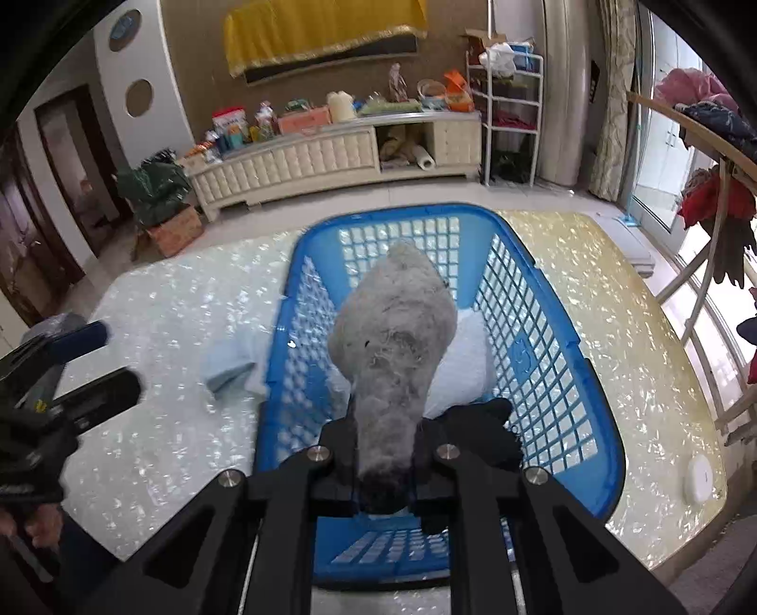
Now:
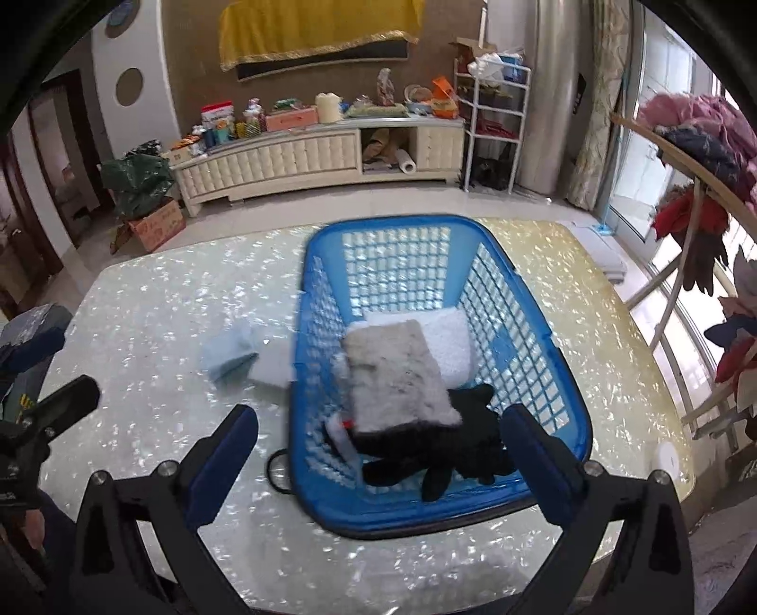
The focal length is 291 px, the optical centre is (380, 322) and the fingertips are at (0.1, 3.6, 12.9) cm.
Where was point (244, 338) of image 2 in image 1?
[244, 346]
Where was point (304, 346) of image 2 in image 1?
[283, 358]
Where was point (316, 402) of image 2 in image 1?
[299, 422]
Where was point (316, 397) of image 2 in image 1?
[305, 414]
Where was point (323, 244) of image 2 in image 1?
[316, 242]
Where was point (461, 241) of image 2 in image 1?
[472, 233]
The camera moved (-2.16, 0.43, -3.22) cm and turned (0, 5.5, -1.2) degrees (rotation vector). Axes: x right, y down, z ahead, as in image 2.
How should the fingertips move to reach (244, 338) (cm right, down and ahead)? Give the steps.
Same point in image 1: (244, 346)
Lens distortion: small
Corrected for the turn = (244, 346) rotated by (0, -5.5, 1.2) degrees = (208, 344)
Parallax in x = 208 - 244 = -36 px
Pixels from centre = 208 - 380 = -172 px
Depth = (focal length · move right - pixels from centre · move ahead) / parallax = (291 · (-2.16) - (-172) · (-3.22)) / (-36) = (-628.56 - 553.84) / (-36) = -1182.4 / (-36) = 32.8 cm
Right of the camera ≈ -16.7 cm
Down from the camera ≈ 2.0 cm
From the fingertips = (right, down, depth) - fingertips = (-16.7, 2.0, 32.8) - (0.1, 3.6, 12.9) = (-16.8, -1.6, 19.9) cm
Between the fingers? no
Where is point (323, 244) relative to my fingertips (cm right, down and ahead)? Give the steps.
Same point in image 1: (316, 242)
Lens distortion: small
Corrected for the turn = (316, 242) rotated by (0, -5.5, 1.2) degrees = (288, 238)
Parallax in x = 288 - 323 = -35 px
Pixels from centre = 288 - 380 = -92 px
Depth = (focal length · move right - pixels from centre · move ahead) / parallax = (291 · (-2.16) - (-92) · (-3.22)) / (-35) = (-628.56 - 296.24) / (-35) = -924.8 / (-35) = 26.4 cm
Right of the camera ≈ -5.4 cm
Down from the camera ≈ -7.4 cm
From the fingertips = (right, down, depth) - fingertips = (-5.4, -7.4, 26.4) - (0.1, 3.6, 12.9) = (-5.5, -11.0, 13.5) cm
Between the fingers? no
